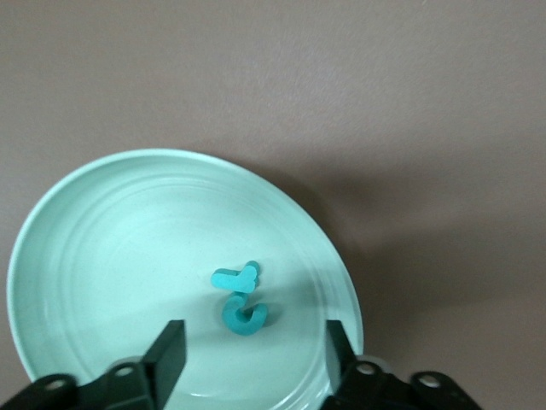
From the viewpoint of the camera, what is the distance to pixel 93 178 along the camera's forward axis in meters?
0.171

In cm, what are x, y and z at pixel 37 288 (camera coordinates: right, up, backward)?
(-13.7, -4.6, -18.9)

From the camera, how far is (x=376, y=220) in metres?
0.175

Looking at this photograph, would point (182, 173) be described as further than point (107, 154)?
No

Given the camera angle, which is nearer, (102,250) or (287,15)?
(287,15)

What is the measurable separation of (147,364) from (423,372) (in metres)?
0.095

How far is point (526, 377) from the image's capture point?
0.181 metres

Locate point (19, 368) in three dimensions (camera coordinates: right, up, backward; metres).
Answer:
(-0.175, -0.109, -0.224)

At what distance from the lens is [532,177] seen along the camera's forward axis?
0.530 feet

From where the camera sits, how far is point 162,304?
0.193 metres

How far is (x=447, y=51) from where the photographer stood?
0.156 m

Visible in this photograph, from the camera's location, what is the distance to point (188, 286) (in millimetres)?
189

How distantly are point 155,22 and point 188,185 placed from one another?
86 mm

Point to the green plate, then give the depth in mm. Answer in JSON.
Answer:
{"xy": [102, 222], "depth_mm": 186}

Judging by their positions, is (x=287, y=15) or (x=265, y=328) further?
(x=265, y=328)

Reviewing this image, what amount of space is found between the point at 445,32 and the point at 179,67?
0.433ft

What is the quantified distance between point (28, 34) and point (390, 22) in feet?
0.626

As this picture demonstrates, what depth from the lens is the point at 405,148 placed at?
166 mm
